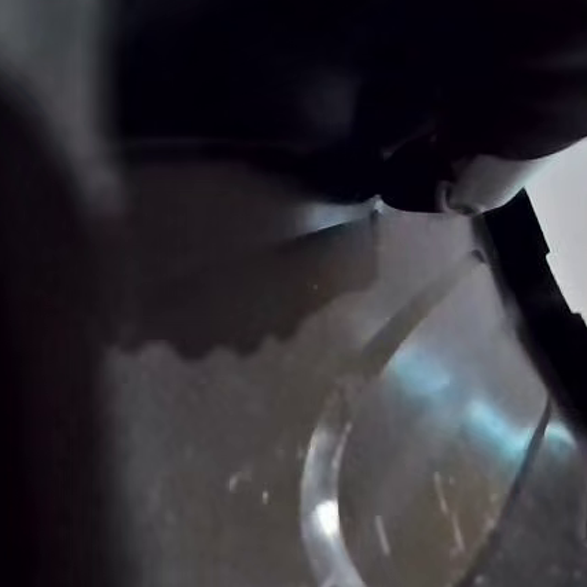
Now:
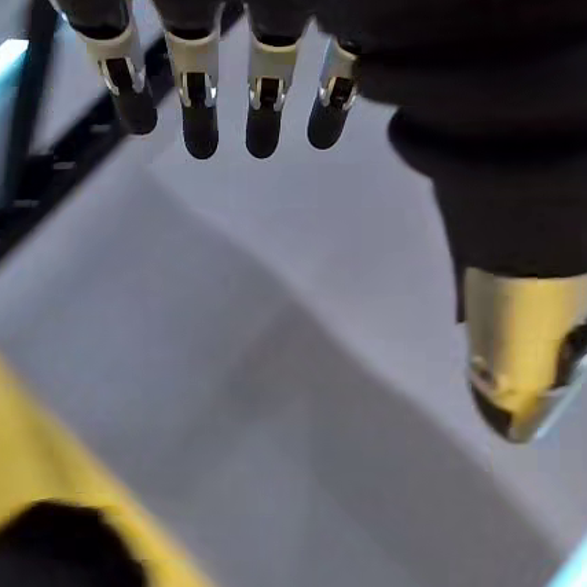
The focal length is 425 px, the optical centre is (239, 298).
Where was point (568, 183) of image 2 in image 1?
on the gripper
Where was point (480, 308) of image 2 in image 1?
moved
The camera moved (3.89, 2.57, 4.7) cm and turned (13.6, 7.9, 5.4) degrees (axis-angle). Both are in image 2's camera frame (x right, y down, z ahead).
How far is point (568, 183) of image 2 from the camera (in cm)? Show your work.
Same point in image 1: it moves with the camera, so can't triangulate
Depth: about 5.1 cm
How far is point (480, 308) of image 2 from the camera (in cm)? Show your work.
Same point in image 1: it moved, so can't triangulate
Depth: about 8.0 cm
